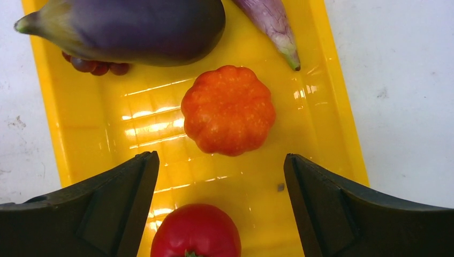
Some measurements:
- Which image half, right or left, should the arm drop a lid in so it shares a side with the purple eggplant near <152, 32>?
- left
- Sweeping sideways from the photo's centre, which direction gets you to the yellow tray near <115, 116> before you hit the edge, right or left?
- left
- Which edge should a side-to-side scan start from, left or right, if the purple eggplant is meant to come after the orange pumpkin?
- right
- If this photo were flipped upside down, would the red tomato near <197, 231> appear below the orange pumpkin?
- no
